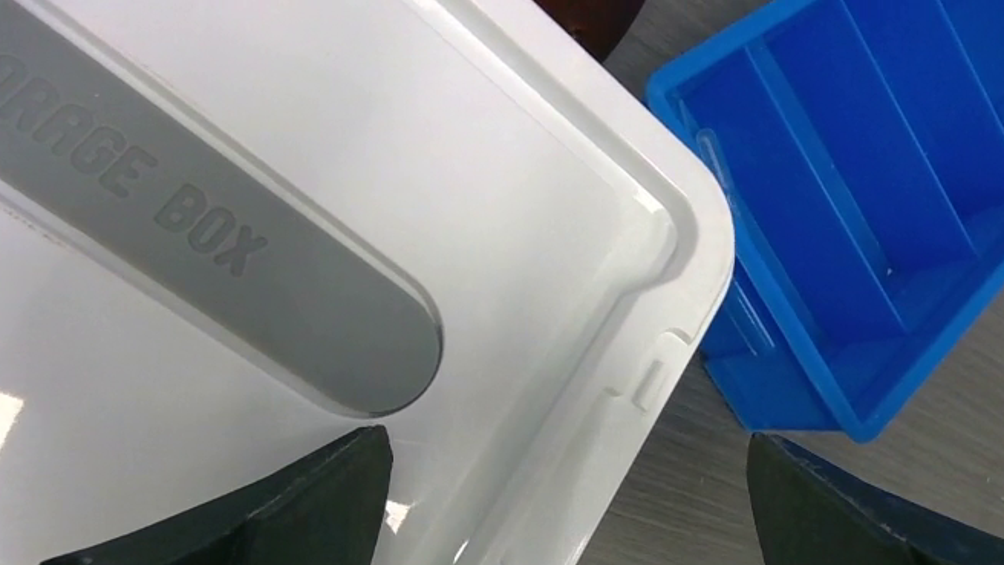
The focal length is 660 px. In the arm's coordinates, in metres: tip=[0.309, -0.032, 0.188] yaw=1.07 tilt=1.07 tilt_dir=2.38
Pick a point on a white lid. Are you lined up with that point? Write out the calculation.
White lid: pixel (421, 112)
Where the gripper would land, going straight down: (522, 449)
Error right in the picture ≈ -0.030 m
Error up in the picture ≈ 0.085 m
Picture right, in the arm's axes = (cos(yaw), sin(yaw)) = (cos(1.07), sin(1.07)) = (0.480, 0.877)
Picture up, in the arm's axes = (-sin(yaw), cos(yaw)) = (-0.877, 0.480)
Move = error right × picture right + error up × picture up = -0.030 × (0.480, 0.877) + 0.085 × (-0.877, 0.480) = (-0.089, 0.014) m
Target = tip + move = (0.309, -0.032) + (-0.089, 0.014) = (0.220, -0.018) m
Length of the move = √((-0.089)² + 0.014²) = 0.090 m
Lined up (within 0.02 m)? 0.090 ≥ 0.02, so no
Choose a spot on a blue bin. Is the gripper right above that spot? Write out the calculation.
Blue bin: pixel (903, 123)
Where the gripper would land, going straight down: (522, 449)
Error right in the picture ≈ 0.265 m
Error up in the picture ≈ 0.193 m
Picture right, in the arm's axes = (cos(yaw), sin(yaw)) = (cos(1.07), sin(1.07)) = (0.480, 0.877)
Picture up, in the arm's axes = (-sin(yaw), cos(yaw)) = (-0.877, 0.480)
Move = error right × picture right + error up × picture up = 0.265 × (0.480, 0.877) + 0.193 × (-0.877, 0.480) = (-0.042, 0.325) m
Target = tip + move = (0.309, -0.032) + (-0.042, 0.325) = (0.267, 0.293) m
Length of the move = √((-0.042)² + 0.325²) = 0.328 m
Lined up (within 0.02 m)? 0.328 ≥ 0.02, so no
